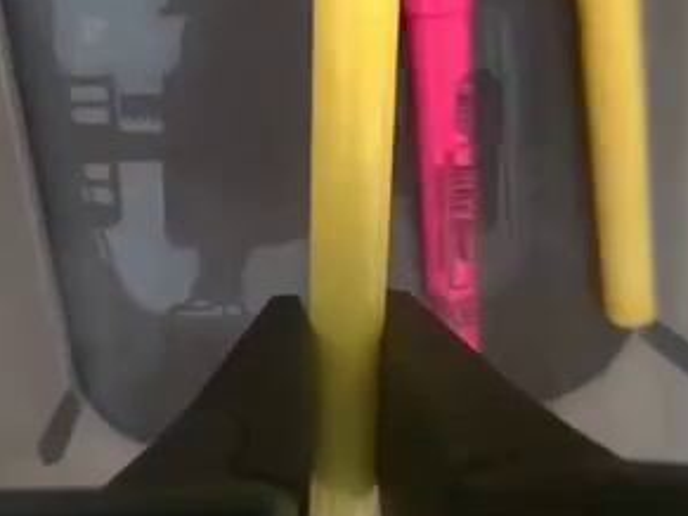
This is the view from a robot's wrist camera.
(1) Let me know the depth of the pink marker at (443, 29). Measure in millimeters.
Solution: It's about 136 mm away.
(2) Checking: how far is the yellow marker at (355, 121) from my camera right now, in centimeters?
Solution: Looks like 8.7 cm.
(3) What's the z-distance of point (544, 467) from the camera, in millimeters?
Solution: The depth is 64 mm.
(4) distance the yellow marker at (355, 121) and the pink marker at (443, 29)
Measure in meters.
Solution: approx 0.057 m
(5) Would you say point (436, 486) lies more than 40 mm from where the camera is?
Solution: yes
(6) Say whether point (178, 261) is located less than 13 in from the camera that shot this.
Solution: yes
